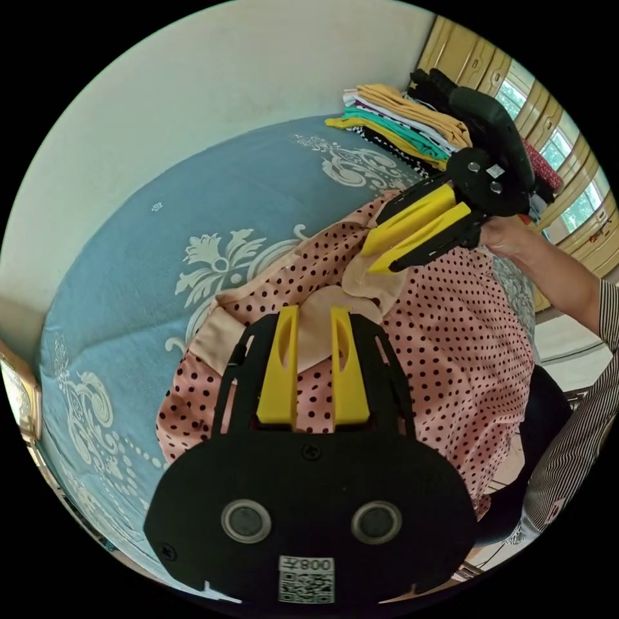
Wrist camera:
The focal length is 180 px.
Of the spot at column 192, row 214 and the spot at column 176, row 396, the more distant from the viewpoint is the spot at column 192, row 214.
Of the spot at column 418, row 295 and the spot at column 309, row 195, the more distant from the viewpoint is the spot at column 309, row 195.
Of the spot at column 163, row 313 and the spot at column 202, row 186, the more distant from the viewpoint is the spot at column 202, row 186.
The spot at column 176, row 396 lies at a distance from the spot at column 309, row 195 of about 38 centimeters.
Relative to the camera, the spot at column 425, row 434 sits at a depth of 19 centimeters.
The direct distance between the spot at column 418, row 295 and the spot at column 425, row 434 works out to 21 centimeters.
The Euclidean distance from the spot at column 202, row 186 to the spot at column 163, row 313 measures 27 centimeters.
